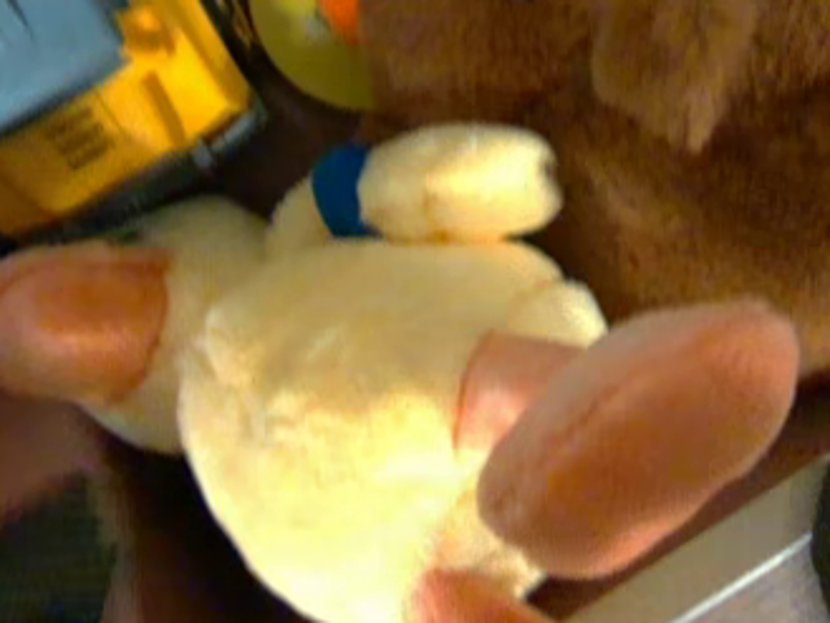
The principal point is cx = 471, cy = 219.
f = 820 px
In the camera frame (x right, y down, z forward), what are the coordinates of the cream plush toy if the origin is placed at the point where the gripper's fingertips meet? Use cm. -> (-0.2, -0.2, 1.6)
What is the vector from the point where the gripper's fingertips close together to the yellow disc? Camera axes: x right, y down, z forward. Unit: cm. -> (-3.1, -6.7, 7.6)
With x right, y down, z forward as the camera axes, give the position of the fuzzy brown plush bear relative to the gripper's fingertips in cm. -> (3.5, -5.9, 1.2)
